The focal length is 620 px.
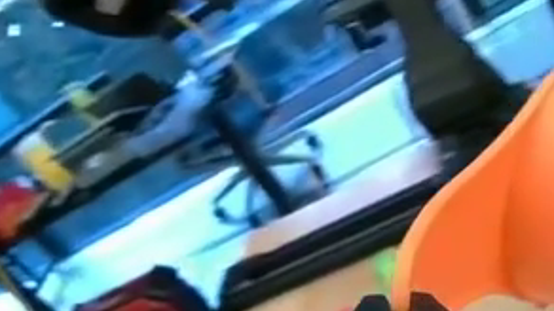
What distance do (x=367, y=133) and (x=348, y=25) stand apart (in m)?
1.929

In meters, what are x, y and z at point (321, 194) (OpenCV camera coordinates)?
(0.202, 0.174, 2.706)

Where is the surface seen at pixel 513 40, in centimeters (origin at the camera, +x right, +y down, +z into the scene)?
(112.0, -54.3, 286.4)

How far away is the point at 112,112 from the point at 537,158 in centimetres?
214.2

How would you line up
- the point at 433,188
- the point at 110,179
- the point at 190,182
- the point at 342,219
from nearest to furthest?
the point at 433,188 < the point at 342,219 < the point at 110,179 < the point at 190,182

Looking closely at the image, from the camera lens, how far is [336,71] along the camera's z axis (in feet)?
11.090

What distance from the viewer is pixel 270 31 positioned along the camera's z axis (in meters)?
3.307

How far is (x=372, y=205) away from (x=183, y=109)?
145.1cm

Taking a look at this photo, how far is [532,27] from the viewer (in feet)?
9.358

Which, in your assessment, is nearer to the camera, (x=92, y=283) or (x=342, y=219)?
(x=342, y=219)

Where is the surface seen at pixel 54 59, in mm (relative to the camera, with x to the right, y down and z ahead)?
(-1211, -516, 3551)

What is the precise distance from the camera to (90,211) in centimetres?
389.1

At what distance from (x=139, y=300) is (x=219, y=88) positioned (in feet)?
2.617

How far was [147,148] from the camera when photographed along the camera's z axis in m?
2.018

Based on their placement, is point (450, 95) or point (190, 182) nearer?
point (450, 95)

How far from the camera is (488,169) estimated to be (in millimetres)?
120

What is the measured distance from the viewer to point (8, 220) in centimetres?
228.8

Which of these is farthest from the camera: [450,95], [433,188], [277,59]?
[277,59]

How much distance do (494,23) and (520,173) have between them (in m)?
3.296

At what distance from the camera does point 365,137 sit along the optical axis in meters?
2.957

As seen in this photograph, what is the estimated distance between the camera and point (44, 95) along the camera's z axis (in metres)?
3.639

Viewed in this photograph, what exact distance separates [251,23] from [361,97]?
0.701 metres

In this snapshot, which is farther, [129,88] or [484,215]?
[129,88]
